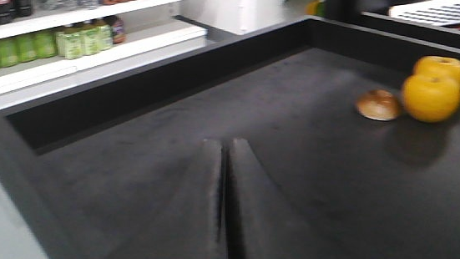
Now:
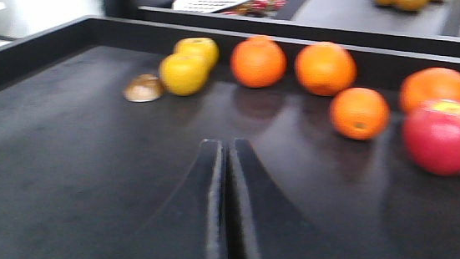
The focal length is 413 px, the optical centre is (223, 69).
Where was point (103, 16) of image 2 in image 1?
[323, 18]
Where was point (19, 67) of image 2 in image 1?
[246, 59]
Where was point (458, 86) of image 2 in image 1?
out of view
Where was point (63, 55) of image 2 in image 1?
[281, 53]
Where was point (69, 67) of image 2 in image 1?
[289, 66]
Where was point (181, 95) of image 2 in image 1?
[424, 121]
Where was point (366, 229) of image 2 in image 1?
out of view
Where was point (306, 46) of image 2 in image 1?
out of view
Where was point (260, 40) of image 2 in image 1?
out of view
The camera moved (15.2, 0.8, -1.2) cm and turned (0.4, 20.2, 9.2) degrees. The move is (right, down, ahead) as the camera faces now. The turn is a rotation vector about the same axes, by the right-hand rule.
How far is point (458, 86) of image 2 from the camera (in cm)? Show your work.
In image 1: out of view, so can't triangulate
Depth by eye ≈ 60.1 cm
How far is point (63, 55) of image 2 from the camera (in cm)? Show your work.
In image 1: (281, 53)
Lens distortion: small
With the camera's turn undone = (281, 53) rotated by (-0.4, -20.2, -9.2) degrees = (131, 58)
Disparity in x = 131 − 63 = 68 px
Pixels from centre = 131 − 223 = -92 px
Depth = (focal length × move right − pixels from centre × move ahead) / disparity = (413 × 15.2 − (-92) × (-1.2)) / 68 = (6277.6 − 110.4) / 68 = 6167.2 / 68 = 90.7 cm
